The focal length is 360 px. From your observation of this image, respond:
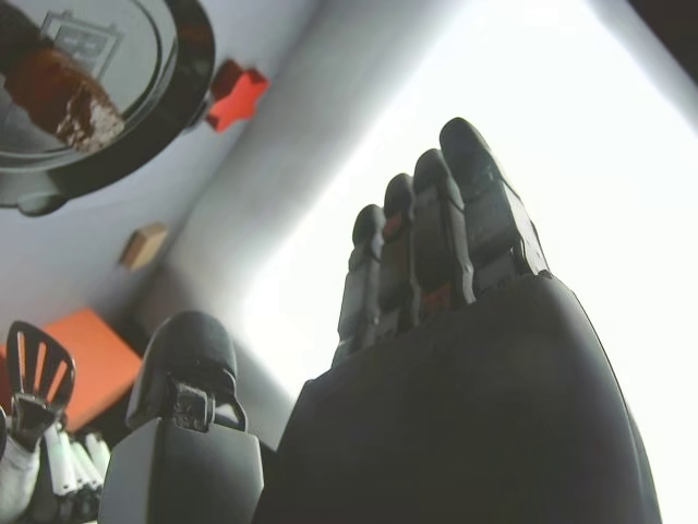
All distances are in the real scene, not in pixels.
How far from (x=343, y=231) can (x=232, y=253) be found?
152mm

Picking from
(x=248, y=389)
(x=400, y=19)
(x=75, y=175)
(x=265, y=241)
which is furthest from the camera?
(x=248, y=389)

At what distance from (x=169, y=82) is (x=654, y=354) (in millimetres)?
493

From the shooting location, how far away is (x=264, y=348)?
516 millimetres

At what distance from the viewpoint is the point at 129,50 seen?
7.77 inches

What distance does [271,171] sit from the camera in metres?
0.397

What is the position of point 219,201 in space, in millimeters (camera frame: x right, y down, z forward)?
(-182, -92, 426)

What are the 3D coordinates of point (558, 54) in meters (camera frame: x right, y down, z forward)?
(0.150, -0.182, 0.289)

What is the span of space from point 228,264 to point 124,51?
29.4 cm

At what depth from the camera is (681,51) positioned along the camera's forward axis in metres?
0.268

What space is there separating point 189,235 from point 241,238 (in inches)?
2.94

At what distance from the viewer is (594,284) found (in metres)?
0.366

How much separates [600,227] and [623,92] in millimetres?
115

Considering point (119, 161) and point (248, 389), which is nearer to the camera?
point (119, 161)

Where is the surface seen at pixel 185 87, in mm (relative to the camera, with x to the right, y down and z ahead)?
(-126, -129, 241)

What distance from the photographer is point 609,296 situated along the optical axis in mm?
364

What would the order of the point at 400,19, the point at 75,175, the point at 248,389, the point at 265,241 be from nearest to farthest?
the point at 75,175, the point at 400,19, the point at 265,241, the point at 248,389

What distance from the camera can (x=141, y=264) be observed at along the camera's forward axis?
0.414 meters

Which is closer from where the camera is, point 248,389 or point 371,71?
point 371,71

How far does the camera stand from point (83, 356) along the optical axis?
39.6 cm

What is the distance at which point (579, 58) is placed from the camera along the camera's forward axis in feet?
0.937

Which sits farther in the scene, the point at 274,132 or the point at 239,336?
the point at 239,336

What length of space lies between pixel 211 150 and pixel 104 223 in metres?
0.118
